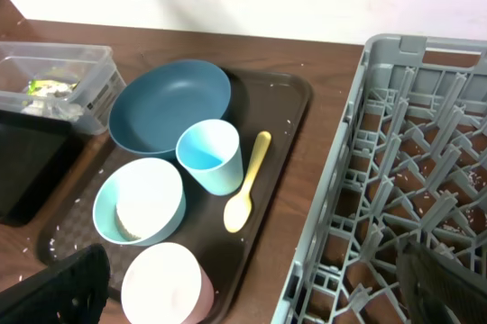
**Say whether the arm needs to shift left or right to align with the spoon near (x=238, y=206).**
left

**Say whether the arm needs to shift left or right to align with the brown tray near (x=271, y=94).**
right

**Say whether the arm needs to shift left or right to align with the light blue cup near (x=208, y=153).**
left

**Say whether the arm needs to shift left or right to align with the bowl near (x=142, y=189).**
left

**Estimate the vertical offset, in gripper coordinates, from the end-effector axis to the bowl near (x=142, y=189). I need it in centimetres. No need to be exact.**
down 14 centimetres

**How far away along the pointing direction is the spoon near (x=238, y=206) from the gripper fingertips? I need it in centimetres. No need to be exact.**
approximately 25 centimetres

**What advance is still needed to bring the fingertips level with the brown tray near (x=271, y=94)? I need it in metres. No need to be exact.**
approximately 0.42 metres

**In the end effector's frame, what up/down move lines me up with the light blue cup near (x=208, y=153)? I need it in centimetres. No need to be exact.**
down 8 centimetres

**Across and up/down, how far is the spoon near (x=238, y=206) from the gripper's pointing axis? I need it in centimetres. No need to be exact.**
left 1 centimetre, down 14 centimetres

